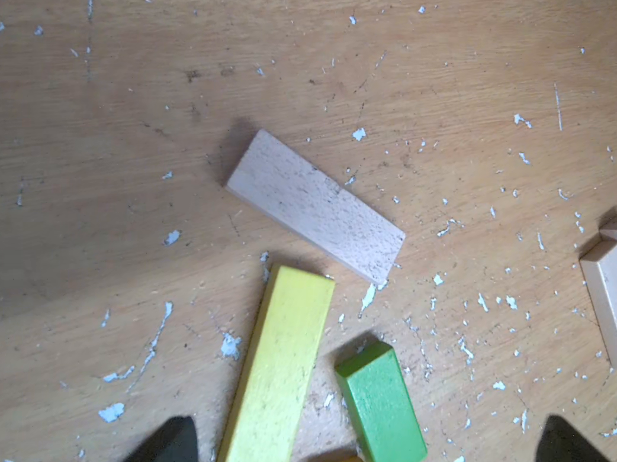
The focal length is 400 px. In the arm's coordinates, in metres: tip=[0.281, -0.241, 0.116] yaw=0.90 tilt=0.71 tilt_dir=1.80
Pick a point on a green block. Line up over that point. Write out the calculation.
Green block: pixel (381, 412)
Where the gripper would land: (259, 346)
Offset right in the image ≈ 0.062 m
Offset up in the image ≈ -0.038 m
Image right, in the arm's axes = (cos(yaw), sin(yaw)) = (cos(0.90), sin(0.90)) = (0.622, 0.783)
Image up, in the arm's axes = (-sin(yaw), cos(yaw)) = (-0.783, 0.622)
Move = offset right × image right + offset up × image up = 0.062 × (0.622, 0.783) + (-0.038) × (-0.783, 0.622) = (0.068, 0.025) m
Goal = tip + move = (0.281, -0.241) + (0.068, 0.025) = (0.349, -0.216) m
Length of the move = √(0.068² + 0.025²) = 0.072 m
Lined up to begin with (within 0.02 m)? 0.072 ≥ 0.02, so no
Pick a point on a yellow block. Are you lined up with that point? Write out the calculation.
Yellow block: pixel (278, 375)
Where the gripper would land: (259, 346)
Offset right in the image ≈ 0.009 m
Offset up in the image ≈ -0.013 m
Image right, in the arm's axes = (cos(yaw), sin(yaw)) = (cos(0.90), sin(0.90)) = (0.622, 0.783)
Image up, in the arm's axes = (-sin(yaw), cos(yaw)) = (-0.783, 0.622)
Move = offset right × image right + offset up × image up = 0.009 × (0.622, 0.783) + (-0.013) × (-0.783, 0.622) = (0.016, -0.001) m
Goal = tip + move = (0.281, -0.241) + (0.016, -0.001) = (0.297, -0.242) m
Length of the move = √(0.016² + (-0.001)²) = 0.016 m
Lined up (within 0.02 m)? 0.016 < 0.02, so yes
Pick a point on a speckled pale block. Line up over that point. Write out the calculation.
Speckled pale block: pixel (317, 206)
Where the gripper would land: (259, 346)
Offset right in the image ≈ 0.027 m
Offset up in the image ≈ 0.059 m
Image right, in the arm's axes = (cos(yaw), sin(yaw)) = (cos(0.90), sin(0.90)) = (0.622, 0.783)
Image up, in the arm's axes = (-sin(yaw), cos(yaw)) = (-0.783, 0.622)
Move = offset right × image right + offset up × image up = 0.027 × (0.622, 0.783) + 0.059 × (-0.783, 0.622) = (-0.029, 0.058) m
Goal = tip + move = (0.281, -0.241) + (-0.029, 0.058) = (0.252, -0.183) m
Length of the move = √((-0.029)² + 0.058²) = 0.065 m
Lined up to begin with (within 0.02 m)? 0.065 ≥ 0.02, so no
